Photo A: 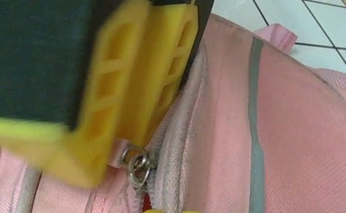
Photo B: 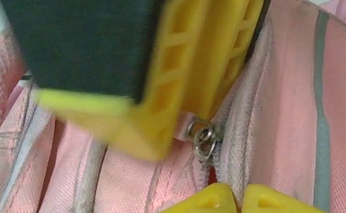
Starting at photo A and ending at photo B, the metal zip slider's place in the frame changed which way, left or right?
right

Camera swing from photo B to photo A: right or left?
right

